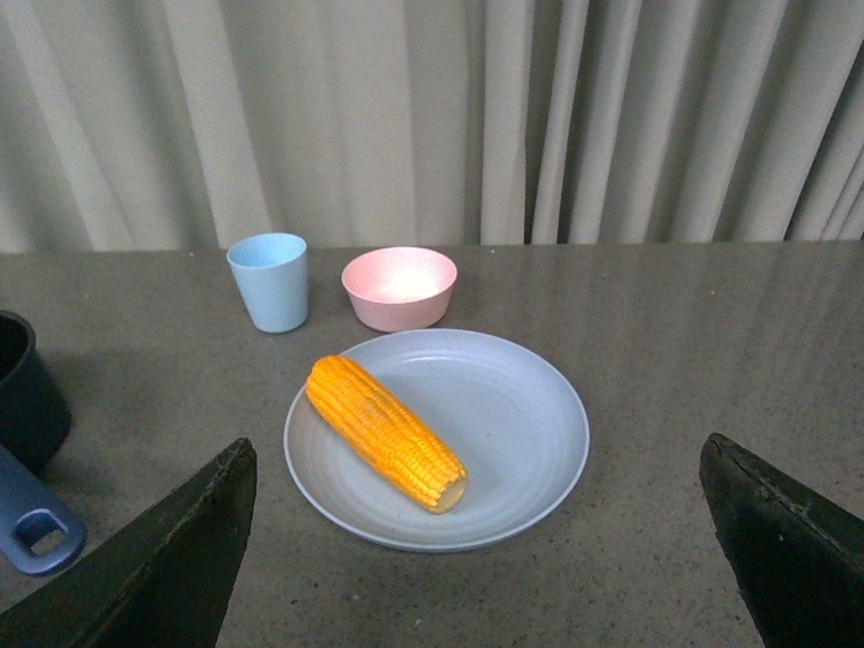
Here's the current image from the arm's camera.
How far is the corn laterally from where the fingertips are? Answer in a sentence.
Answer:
Compared with the fingertips, the corn sits off to the side by 1.6 inches to the left.
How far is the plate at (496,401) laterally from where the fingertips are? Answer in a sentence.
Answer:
Compared with the fingertips, the plate sits off to the side by 1.8 inches to the right.
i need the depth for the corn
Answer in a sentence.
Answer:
In this image, the depth of the corn is roughly 14.6 inches.
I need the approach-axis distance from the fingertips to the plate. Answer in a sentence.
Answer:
The along-axis distance from the fingertips to the plate works out to 11.4 inches.
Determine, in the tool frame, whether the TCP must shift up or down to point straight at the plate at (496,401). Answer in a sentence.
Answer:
To aim directly at the plate at (496,401), the end effector must shift, in its own frame, down.
